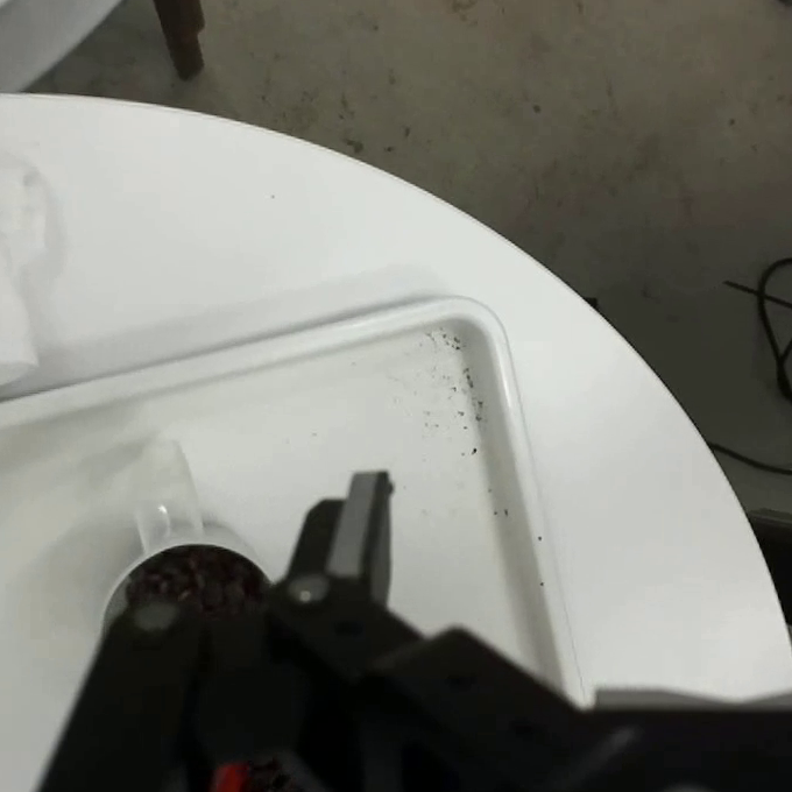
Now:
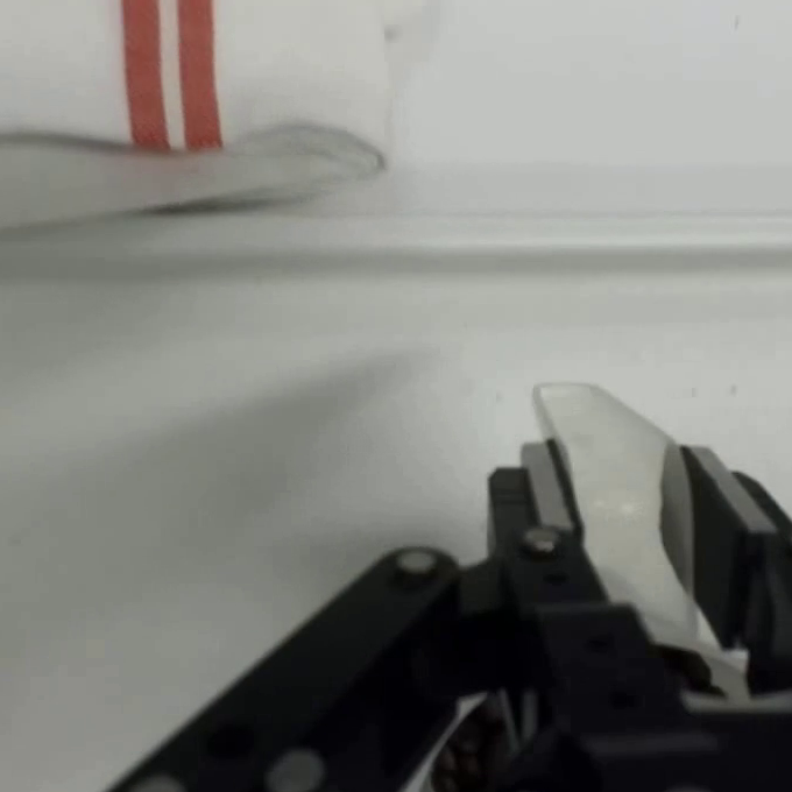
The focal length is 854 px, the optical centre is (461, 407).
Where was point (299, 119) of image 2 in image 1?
out of view
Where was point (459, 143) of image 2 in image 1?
[96, 319]
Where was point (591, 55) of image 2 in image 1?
[175, 238]
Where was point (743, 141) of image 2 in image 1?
[294, 271]
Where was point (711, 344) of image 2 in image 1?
[295, 410]
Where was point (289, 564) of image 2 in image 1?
[44, 609]
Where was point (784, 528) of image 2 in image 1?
on the gripper
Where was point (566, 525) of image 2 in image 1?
on the gripper
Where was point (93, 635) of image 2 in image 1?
out of view
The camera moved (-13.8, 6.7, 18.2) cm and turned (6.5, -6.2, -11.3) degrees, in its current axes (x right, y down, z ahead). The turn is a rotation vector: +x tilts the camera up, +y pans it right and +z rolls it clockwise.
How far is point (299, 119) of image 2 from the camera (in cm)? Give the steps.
In image 1: out of view, so can't triangulate
Depth by eye ≈ 24.9 cm
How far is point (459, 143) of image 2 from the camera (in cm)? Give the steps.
In image 1: (96, 319)
Lens distortion: small
With the camera's turn undone = (96, 319) rotated by (-6.5, 6.2, 11.3) degrees = (217, 360)
Shift in x = 217 − 459 = -242 px
Pixels from centre = 217 − 461 = -244 px
Depth = (focal length × move right − pixels from centre × move ahead) / shift = (854 × (-13.8) − (-244) × 18.2) / (-242) = (-11785.2 − (-4440.8)) / (-242) = -7344.4 / (-242) = 30.3 cm
